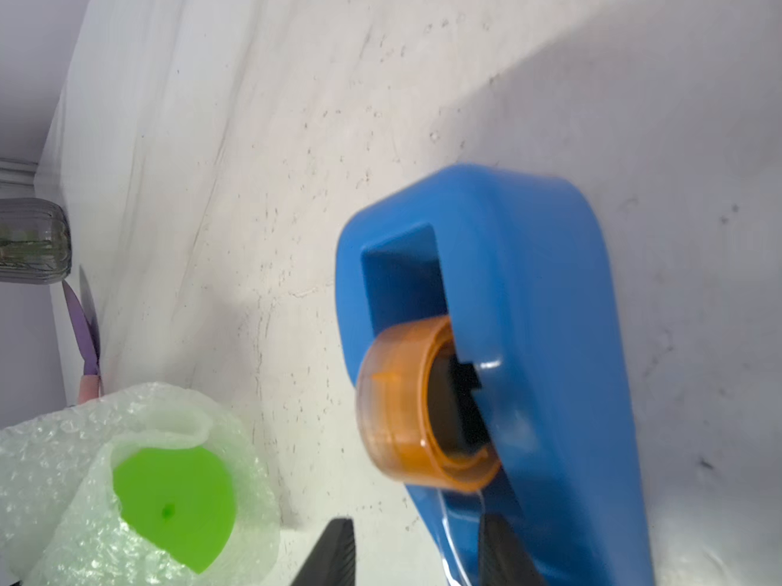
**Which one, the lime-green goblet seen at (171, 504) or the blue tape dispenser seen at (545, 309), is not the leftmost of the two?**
The blue tape dispenser

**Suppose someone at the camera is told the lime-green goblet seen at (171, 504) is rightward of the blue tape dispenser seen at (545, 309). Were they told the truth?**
No

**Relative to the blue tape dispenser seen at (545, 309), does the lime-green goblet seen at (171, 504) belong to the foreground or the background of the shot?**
The background

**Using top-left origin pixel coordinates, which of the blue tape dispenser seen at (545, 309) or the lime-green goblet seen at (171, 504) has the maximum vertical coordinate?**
The lime-green goblet

